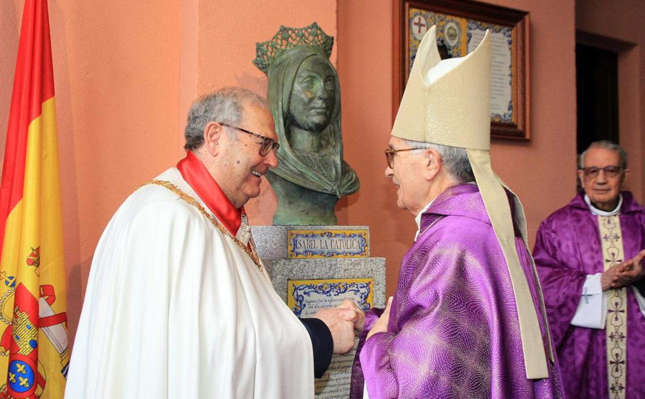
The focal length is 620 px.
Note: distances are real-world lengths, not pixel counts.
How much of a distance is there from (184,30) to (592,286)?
8.87 feet

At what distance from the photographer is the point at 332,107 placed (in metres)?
3.02

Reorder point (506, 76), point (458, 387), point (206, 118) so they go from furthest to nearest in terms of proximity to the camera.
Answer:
point (506, 76)
point (206, 118)
point (458, 387)

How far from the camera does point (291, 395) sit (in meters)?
1.93

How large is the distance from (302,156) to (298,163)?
0.20 ft

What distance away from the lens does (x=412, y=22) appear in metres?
4.18

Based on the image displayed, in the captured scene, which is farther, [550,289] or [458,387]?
[550,289]

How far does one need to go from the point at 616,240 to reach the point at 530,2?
6.83 feet

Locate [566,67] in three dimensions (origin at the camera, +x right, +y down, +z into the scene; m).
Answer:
(1.97, -1.06, 5.02)

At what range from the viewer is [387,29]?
13.5ft

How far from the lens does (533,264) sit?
1.98 m

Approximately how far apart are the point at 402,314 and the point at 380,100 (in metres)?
2.49

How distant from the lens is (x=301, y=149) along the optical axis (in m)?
2.99

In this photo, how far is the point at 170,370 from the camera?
1.72m

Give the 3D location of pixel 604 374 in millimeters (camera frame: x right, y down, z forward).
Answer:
(1616, 1003, 3578)

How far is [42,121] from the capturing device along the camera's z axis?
108 inches

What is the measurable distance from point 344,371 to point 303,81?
134 cm

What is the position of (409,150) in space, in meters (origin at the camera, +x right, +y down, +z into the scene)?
(0.28, -0.16, 1.97)

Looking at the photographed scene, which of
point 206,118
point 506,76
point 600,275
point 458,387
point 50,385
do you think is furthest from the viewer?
point 506,76

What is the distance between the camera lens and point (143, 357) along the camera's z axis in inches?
67.2

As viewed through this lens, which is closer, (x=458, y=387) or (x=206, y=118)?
(x=458, y=387)

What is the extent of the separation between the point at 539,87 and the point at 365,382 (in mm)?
3757

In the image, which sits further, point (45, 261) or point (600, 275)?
point (600, 275)
